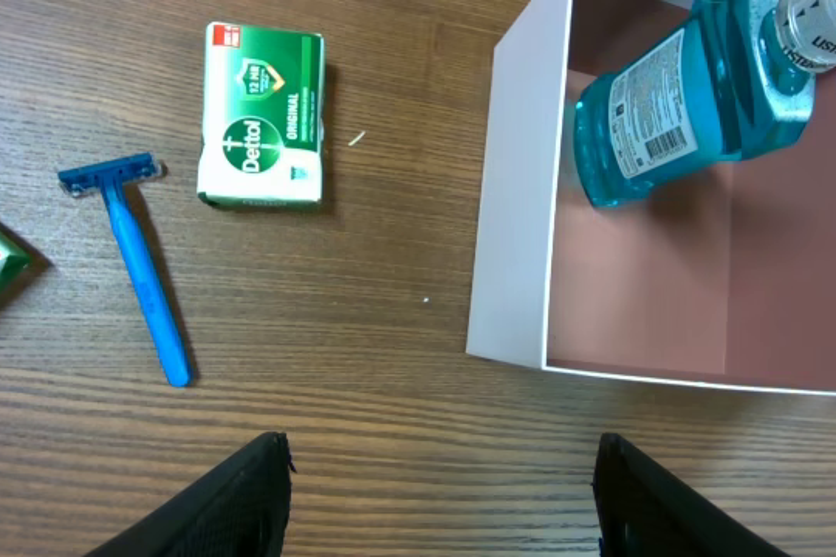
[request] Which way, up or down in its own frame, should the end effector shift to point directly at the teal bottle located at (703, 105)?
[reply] up
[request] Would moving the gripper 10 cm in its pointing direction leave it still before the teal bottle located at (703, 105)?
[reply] yep
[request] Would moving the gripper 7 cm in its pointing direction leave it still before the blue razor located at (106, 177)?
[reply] yep
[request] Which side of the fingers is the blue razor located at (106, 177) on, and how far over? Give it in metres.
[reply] left: 0.159
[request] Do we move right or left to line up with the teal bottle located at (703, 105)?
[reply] right
